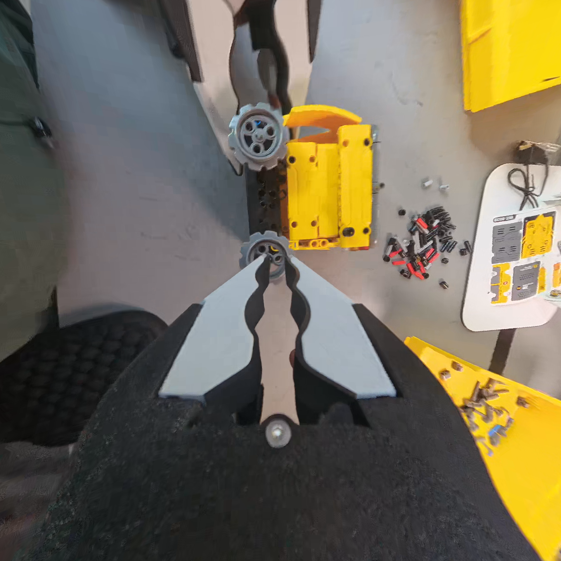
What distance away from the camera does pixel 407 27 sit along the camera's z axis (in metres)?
0.245

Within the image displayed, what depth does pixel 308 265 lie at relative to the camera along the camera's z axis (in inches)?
11.22

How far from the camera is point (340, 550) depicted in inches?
1.47

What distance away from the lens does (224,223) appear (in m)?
0.258

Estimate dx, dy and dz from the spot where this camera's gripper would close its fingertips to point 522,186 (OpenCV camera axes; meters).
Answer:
(0.314, -0.108, 0.152)

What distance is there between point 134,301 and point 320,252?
219mm

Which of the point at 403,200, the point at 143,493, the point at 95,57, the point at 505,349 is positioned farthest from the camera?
the point at 505,349

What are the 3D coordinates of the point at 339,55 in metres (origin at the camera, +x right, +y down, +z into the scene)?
(0.061, -0.230, 0.240)

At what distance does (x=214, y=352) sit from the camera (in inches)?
2.94

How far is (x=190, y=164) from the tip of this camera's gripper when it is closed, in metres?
0.164

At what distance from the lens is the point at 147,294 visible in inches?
10.25

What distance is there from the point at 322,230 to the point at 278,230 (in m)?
0.036

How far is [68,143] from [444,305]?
0.471 meters

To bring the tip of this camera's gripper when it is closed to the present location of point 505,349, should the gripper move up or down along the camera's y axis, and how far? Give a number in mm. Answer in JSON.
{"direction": "down", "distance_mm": 121}

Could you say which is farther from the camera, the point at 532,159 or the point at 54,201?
the point at 532,159

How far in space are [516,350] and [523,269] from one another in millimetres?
140

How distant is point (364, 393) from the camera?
64 mm

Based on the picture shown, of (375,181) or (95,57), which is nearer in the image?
(375,181)

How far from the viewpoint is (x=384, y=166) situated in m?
0.274

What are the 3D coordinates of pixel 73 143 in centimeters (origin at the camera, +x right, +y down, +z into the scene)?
(-19.3, -12.7, 21.9)

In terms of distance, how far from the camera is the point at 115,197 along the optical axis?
0.771 feet

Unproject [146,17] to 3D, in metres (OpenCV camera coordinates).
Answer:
(-0.118, -0.231, 0.207)

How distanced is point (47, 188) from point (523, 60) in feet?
1.699

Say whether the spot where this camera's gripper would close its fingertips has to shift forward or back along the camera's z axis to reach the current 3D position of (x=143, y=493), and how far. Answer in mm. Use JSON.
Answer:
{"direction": "back", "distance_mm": 110}

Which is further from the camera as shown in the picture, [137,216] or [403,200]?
[403,200]

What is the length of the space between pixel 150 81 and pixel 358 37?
21.1 cm

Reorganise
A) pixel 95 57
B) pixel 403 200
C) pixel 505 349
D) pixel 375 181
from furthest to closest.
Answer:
1. pixel 505 349
2. pixel 403 200
3. pixel 95 57
4. pixel 375 181
